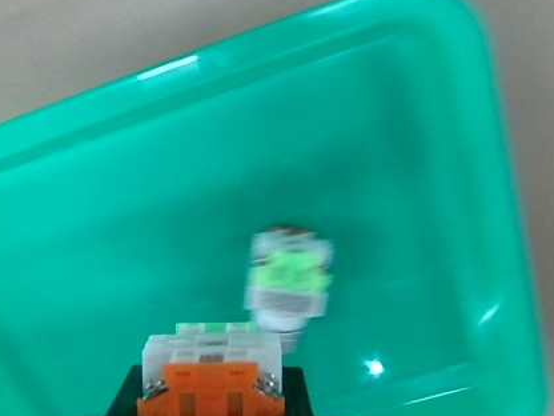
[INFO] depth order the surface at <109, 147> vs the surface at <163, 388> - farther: the surface at <109, 147>
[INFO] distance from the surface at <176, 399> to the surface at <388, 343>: 0.199 m
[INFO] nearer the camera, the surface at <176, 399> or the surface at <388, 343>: the surface at <176, 399>
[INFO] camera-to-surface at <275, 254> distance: 0.256 m
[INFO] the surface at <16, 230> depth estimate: 0.272 m
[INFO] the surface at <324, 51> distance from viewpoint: 0.237 m
